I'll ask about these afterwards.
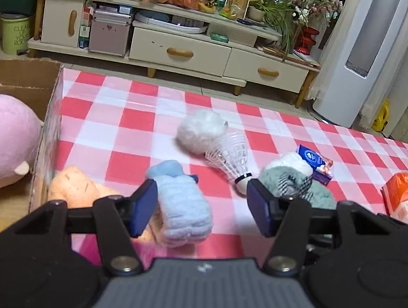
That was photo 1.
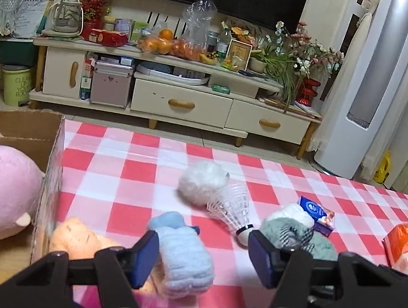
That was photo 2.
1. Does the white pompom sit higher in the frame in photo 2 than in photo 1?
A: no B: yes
A
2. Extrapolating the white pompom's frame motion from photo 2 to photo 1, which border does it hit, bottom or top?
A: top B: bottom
A
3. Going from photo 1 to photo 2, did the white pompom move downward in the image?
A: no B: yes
B
